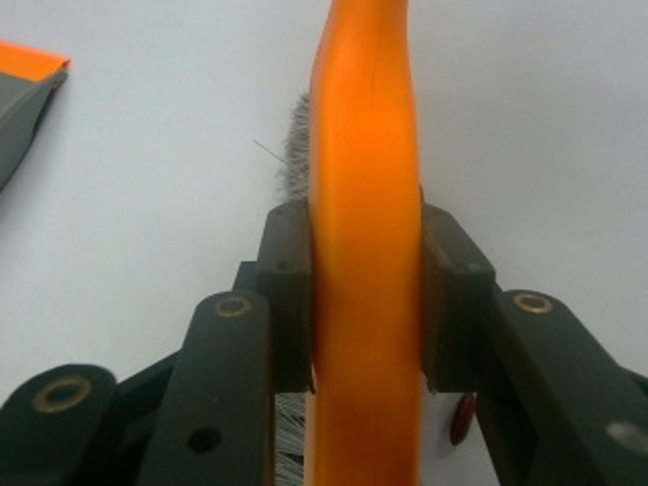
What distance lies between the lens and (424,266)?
8.5 centimetres

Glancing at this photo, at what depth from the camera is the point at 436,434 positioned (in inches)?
5.15

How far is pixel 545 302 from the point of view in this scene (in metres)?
0.073

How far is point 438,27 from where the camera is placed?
151 mm

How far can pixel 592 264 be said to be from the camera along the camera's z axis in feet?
0.417

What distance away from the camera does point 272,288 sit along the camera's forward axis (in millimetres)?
76

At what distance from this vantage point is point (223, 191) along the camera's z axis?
16.6 cm

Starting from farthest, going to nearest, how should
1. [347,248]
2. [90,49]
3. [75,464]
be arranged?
[90,49]
[347,248]
[75,464]

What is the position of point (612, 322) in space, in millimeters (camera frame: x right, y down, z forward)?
(81, 23, 123)

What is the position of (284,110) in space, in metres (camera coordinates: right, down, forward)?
(-0.015, -0.049, 0.163)

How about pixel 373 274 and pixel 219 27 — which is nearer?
pixel 373 274

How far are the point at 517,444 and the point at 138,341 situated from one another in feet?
0.468

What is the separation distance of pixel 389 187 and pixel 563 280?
0.251 ft

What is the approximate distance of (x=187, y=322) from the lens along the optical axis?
0.162 metres

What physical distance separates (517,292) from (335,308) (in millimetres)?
33

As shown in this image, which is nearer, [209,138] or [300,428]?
[300,428]

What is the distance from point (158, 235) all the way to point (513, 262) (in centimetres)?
12.8

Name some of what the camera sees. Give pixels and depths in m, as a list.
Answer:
- red scrap (462, 418): 0.129 m
- orange handle (365, 254): 0.084 m
